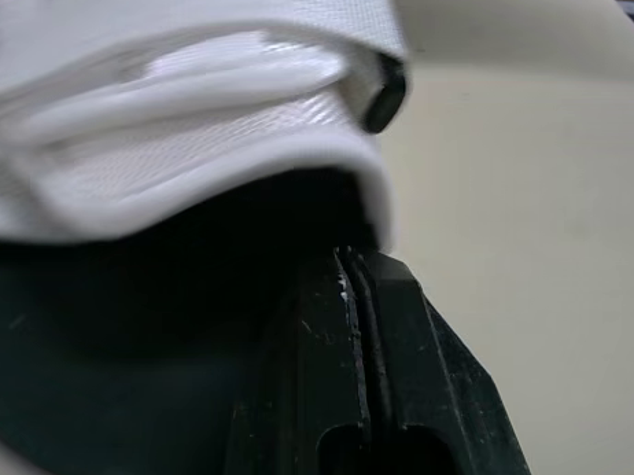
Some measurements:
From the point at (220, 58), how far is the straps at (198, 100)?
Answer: approximately 0.008 meters
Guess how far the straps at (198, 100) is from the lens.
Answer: approximately 0.082 meters
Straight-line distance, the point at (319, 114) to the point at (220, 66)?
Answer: approximately 0.017 meters
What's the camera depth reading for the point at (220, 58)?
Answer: approximately 0.083 meters
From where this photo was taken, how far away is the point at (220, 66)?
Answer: approximately 0.083 meters
